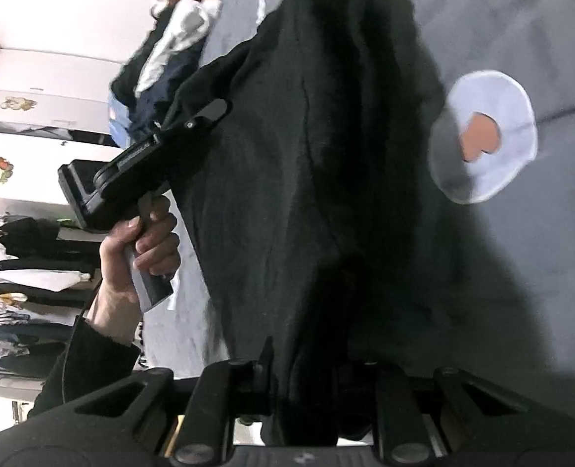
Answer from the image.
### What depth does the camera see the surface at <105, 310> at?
Estimated at 36.7 cm.

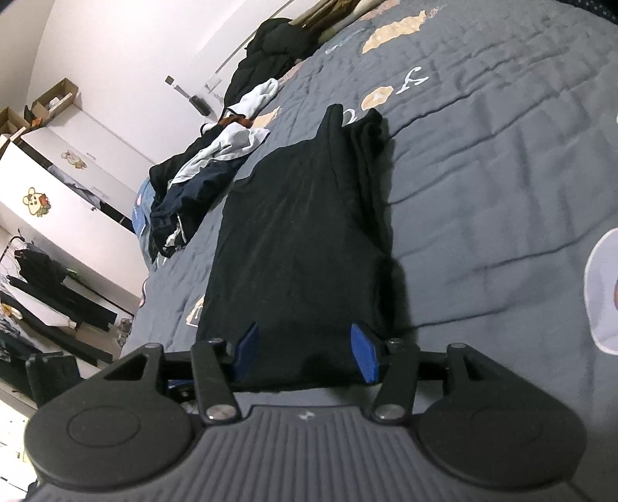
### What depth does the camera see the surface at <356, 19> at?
Estimated at 93.2 cm.

